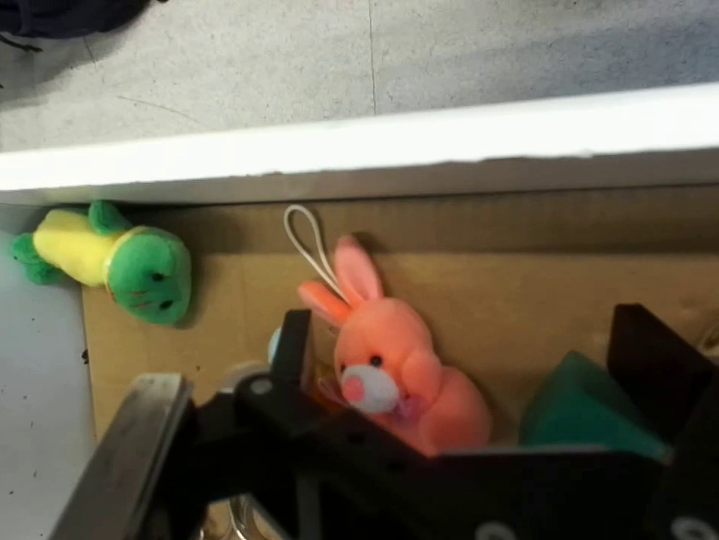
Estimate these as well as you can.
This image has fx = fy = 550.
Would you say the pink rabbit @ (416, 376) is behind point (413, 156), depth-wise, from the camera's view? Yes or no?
Yes.
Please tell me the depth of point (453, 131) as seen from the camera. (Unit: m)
0.118
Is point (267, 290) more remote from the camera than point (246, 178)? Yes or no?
Yes.
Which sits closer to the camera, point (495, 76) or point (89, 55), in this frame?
point (495, 76)
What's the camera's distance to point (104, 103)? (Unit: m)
0.901
